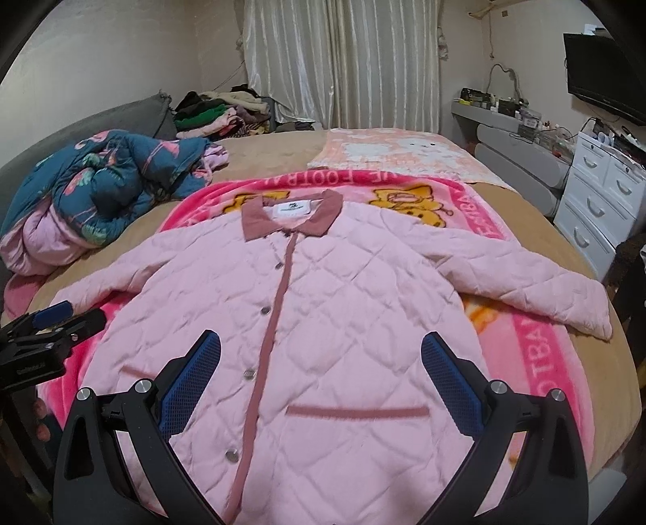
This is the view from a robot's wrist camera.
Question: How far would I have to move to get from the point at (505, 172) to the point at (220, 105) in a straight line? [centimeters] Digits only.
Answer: 247.3

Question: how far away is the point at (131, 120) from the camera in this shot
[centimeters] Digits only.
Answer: 122.4

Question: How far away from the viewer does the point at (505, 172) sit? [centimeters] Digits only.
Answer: 138.7

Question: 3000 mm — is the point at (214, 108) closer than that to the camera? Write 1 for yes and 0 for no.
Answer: 1

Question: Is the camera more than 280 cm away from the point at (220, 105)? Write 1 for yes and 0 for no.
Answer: 0

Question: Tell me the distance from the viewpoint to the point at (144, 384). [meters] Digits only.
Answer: 0.064

